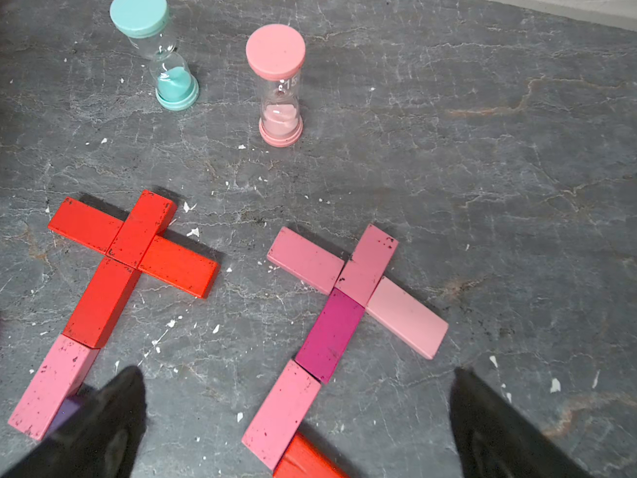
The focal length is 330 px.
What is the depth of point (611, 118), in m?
0.333
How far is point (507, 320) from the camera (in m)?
0.267
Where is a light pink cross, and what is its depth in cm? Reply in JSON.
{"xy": [357, 278], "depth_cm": 26.3}
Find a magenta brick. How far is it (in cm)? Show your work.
Position in the image: (330, 336)
Opposite edges: (312, 326), (346, 346)
Span in the image = sqrt((346 - 312)^2 + (346 - 326)^2) = 39 px
True span ≈ 2.9 cm
Depth = focal length * true span / span in the image = 330 * 2.9 / 39 = 24.5 cm
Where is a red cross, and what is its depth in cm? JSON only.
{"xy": [134, 247], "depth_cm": 27.2}
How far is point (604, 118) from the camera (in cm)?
33.3
